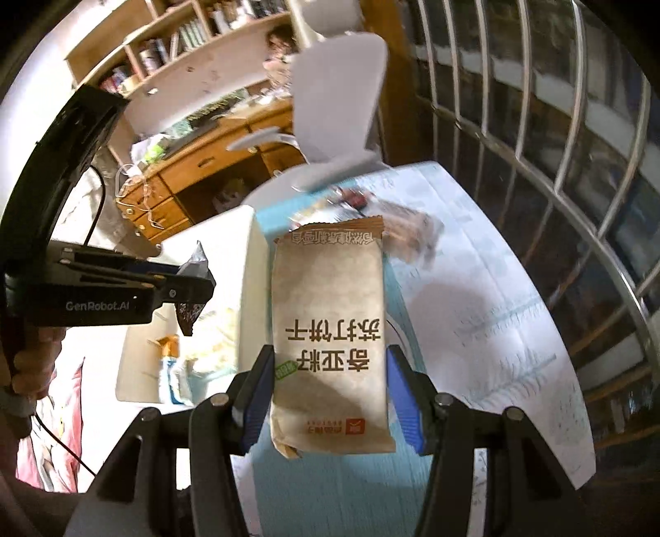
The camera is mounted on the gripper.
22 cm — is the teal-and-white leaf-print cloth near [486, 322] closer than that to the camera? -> no
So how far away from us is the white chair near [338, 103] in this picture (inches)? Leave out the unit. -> 24.5
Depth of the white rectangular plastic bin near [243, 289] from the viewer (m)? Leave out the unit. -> 0.296
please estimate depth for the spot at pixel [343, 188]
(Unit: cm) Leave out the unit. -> 49.0
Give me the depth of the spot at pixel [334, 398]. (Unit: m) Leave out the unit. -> 0.110
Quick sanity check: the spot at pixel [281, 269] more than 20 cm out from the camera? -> no
